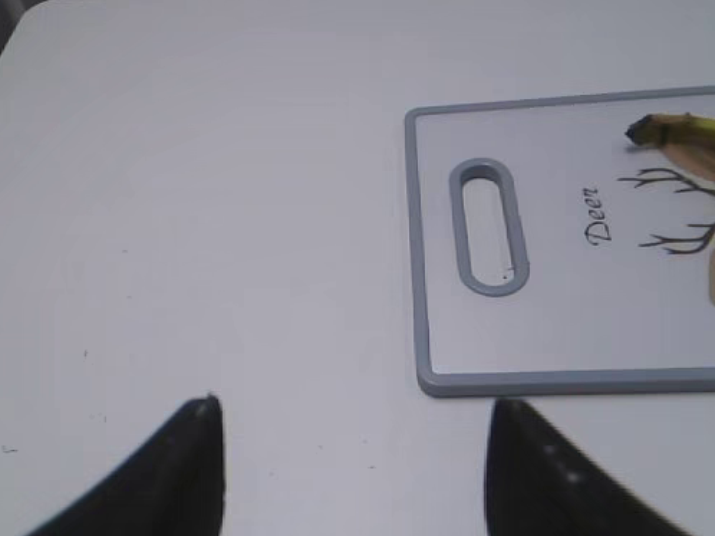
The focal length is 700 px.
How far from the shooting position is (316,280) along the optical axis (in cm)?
42.4

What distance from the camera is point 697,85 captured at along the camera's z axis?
0.503 m

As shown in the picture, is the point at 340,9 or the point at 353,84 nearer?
the point at 353,84

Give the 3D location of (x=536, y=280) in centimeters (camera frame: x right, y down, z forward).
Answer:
(10.1, 0.7, 40.2)

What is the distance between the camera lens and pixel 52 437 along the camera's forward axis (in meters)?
0.374

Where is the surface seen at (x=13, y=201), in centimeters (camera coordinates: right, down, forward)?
(-24.3, -4.7, 49.5)

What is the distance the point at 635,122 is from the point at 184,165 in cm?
30.4

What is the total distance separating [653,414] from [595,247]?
10.3 centimetres

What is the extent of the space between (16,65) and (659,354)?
1.820 ft

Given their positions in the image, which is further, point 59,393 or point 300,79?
point 300,79

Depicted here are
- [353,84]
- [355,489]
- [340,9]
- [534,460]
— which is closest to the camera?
[534,460]

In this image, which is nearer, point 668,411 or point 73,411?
point 668,411

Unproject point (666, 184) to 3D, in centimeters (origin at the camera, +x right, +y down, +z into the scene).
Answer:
(18.9, -5.1, 44.0)

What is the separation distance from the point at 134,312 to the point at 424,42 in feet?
1.041

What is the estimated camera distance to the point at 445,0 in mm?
604

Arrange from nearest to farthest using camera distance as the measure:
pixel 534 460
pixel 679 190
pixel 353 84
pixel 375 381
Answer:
pixel 534 460 < pixel 375 381 < pixel 679 190 < pixel 353 84

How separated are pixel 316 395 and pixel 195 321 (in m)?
0.091

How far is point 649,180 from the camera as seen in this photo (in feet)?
1.455

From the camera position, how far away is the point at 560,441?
0.103 m

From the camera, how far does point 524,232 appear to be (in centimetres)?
42.6

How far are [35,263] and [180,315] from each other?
115mm

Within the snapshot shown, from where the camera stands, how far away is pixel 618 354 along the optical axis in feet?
1.209

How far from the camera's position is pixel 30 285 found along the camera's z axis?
0.444 metres
